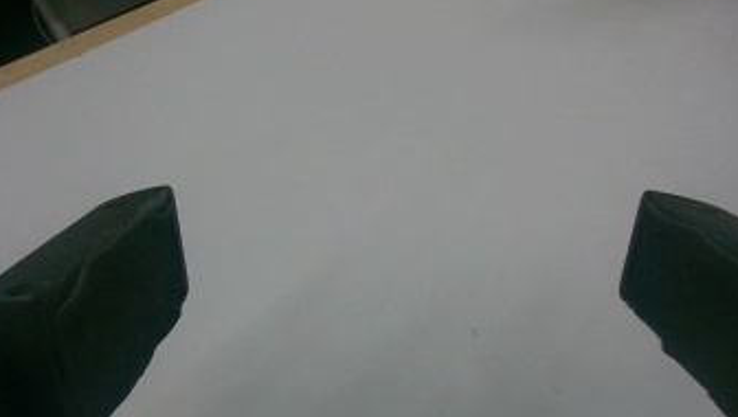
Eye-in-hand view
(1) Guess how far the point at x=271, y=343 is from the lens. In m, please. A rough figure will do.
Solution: Looks like 0.18 m.
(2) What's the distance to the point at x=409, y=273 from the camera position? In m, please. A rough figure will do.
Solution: Maybe 0.19 m.
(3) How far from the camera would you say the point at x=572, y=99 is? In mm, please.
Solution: 263 mm, roughly.
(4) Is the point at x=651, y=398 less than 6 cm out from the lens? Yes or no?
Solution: No.
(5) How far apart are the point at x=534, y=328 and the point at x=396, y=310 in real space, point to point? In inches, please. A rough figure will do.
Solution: It comes to 2 in.
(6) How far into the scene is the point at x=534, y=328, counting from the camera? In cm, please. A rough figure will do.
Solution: About 17 cm from the camera.
